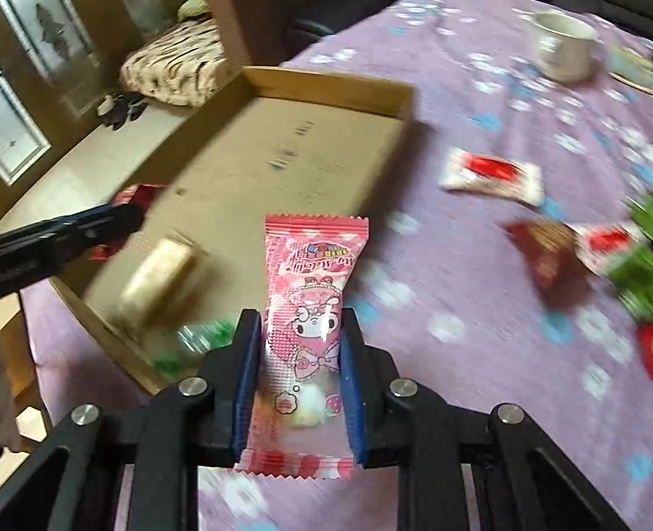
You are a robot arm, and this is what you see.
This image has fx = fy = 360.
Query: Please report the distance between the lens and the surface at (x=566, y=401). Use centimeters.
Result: 15.5 cm
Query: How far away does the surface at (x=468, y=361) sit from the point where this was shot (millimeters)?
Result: 184 mm
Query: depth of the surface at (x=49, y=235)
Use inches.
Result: 4.7 in
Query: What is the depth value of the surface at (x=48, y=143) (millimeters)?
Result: 2130 mm
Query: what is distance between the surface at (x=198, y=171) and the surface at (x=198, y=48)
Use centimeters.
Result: 182.6 cm
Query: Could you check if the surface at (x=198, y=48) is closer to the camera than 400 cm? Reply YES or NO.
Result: YES
